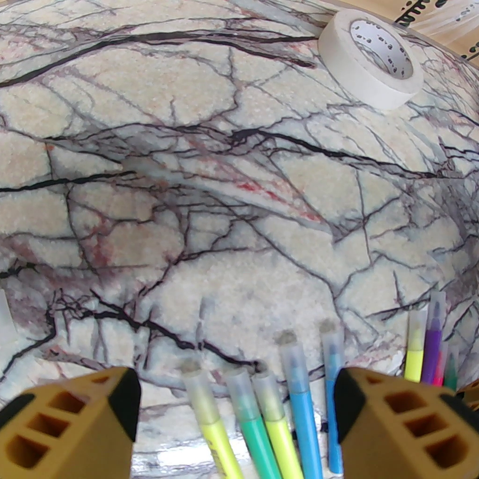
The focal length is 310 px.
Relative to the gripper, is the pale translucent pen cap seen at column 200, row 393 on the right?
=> no
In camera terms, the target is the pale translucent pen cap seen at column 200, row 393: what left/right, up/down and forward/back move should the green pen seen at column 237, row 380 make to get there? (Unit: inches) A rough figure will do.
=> left: 1 inch / down: 0 inches / back: 0 inches
